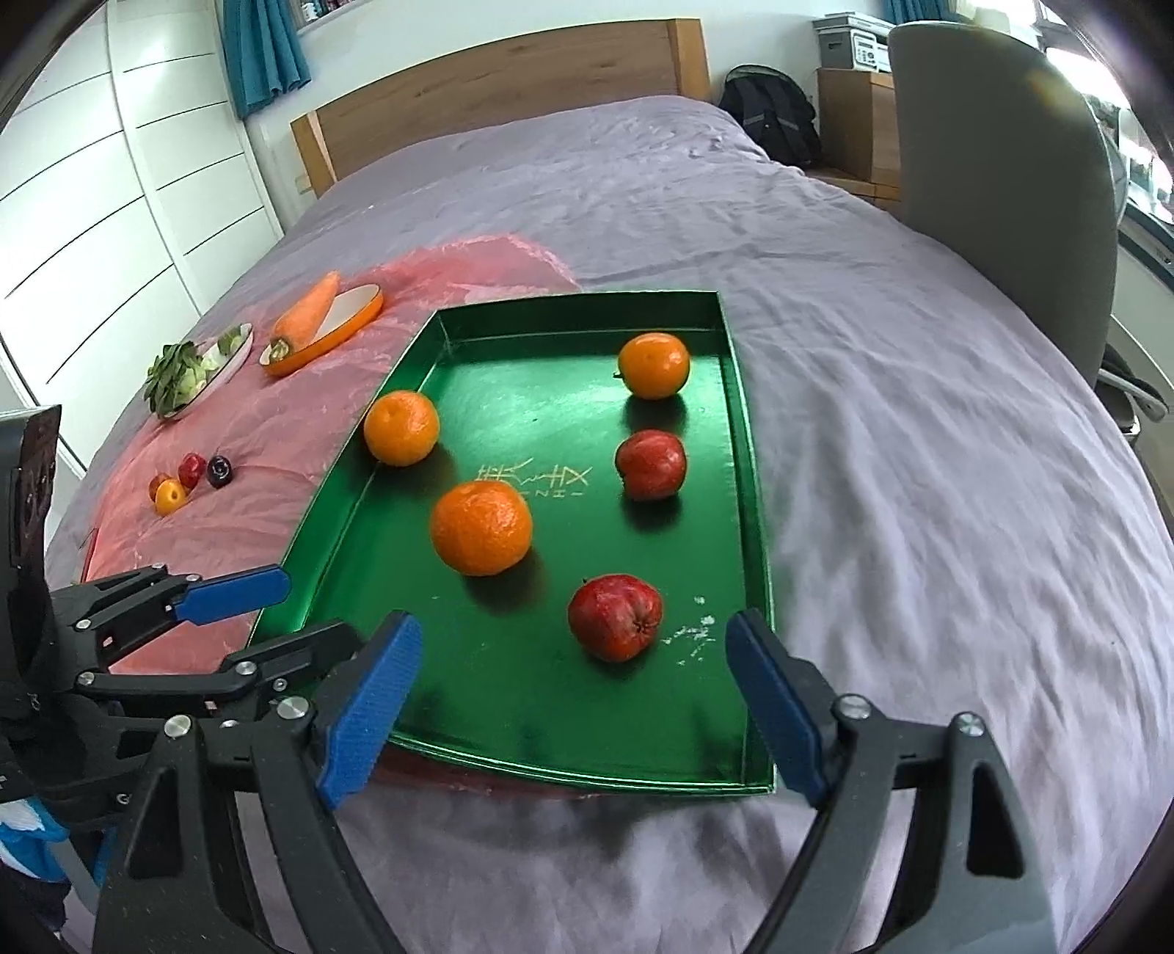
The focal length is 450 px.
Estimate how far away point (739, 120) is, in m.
1.017
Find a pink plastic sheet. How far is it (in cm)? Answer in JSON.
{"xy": [279, 432], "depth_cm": 30.9}
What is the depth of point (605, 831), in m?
0.122
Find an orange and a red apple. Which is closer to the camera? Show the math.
Orange: pixel (478, 528), depth ≈ 17.8 cm
Red apple: pixel (613, 614), depth ≈ 15.4 cm
Depths: 15.4 < 17.8
Answer: red apple
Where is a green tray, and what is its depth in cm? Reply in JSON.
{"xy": [507, 693], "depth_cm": 16.5}
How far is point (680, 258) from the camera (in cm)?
39.0
